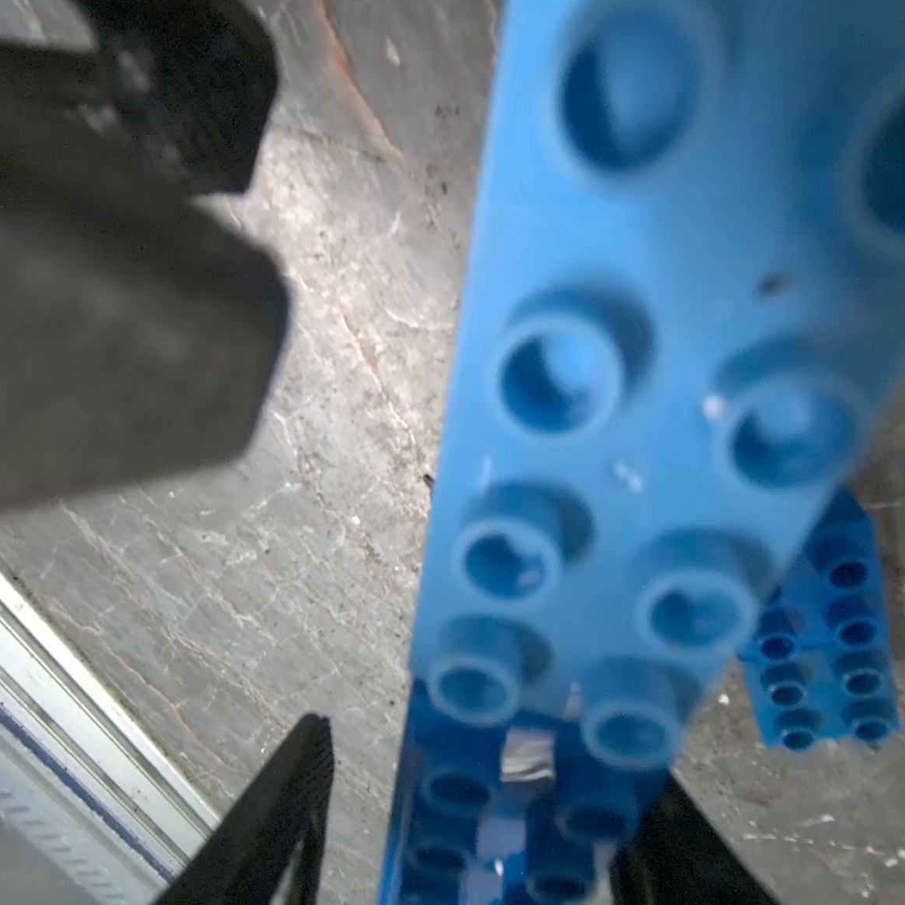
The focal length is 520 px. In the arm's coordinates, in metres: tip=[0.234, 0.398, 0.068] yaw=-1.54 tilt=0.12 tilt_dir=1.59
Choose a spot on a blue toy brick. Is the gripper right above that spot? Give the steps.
Blue toy brick: pixel (816, 657)
Where the gripper would land: (501, 539)
Gap right in the picture ≈ 0.076 m
Gap up in the picture ≈ -0.009 m
Picture right, in the arm's axes = (cos(yaw), sin(yaw)) = (cos(-1.54), sin(-1.54)) = (0.031, -1.000)
Picture up, in the arm's axes = (-sin(yaw), cos(yaw)) = (1.000, 0.031)
Move = gap right × picture right + gap up × picture up = 0.076 × (0.031, -1.000) + (-0.009) × (1.000, 0.031) = (-0.007, -0.076) m
New position = tip + move = (0.234, 0.398) + (-0.007, -0.076) = (0.227, 0.322) m
Length of the move = √((-0.007)² + (-0.076)²) = 0.076 m
Lined up (within 0.02 m)? 0.076 ≥ 0.02, so no
